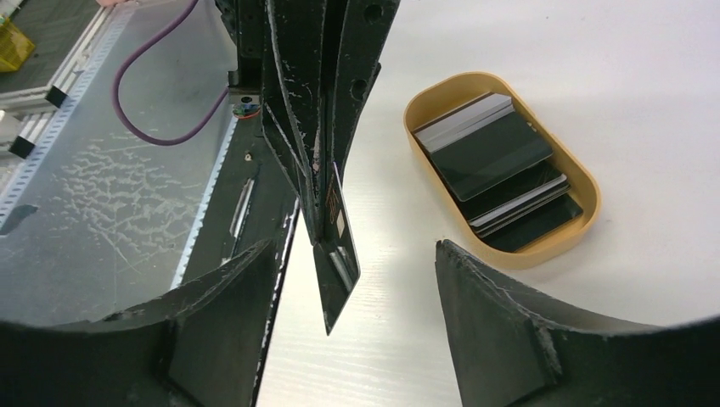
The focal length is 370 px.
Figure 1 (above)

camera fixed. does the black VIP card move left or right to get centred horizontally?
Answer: left
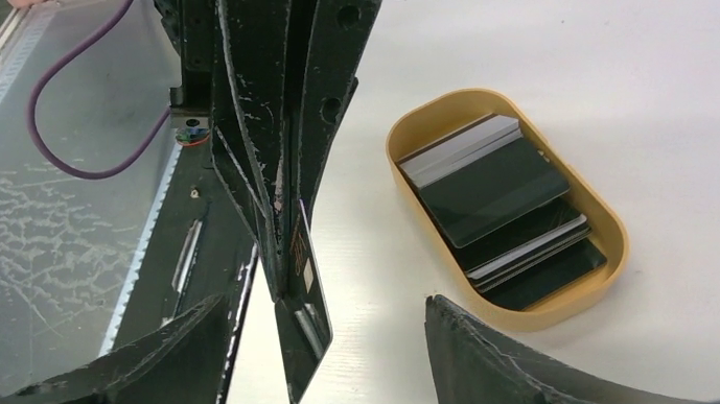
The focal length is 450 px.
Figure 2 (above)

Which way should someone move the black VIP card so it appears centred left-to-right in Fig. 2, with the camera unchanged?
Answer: left
